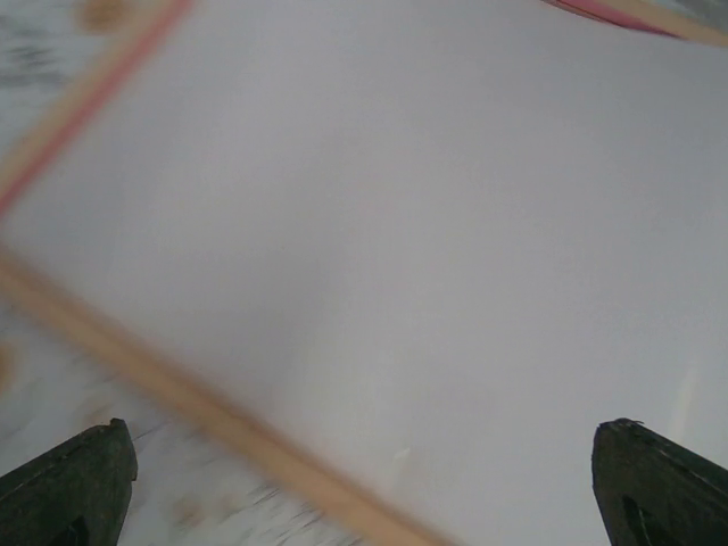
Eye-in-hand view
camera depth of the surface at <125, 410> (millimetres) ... 239
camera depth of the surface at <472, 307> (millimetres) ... 256
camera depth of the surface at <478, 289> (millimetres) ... 259
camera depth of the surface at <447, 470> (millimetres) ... 230
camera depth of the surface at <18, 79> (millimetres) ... 304
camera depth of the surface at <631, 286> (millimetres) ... 259
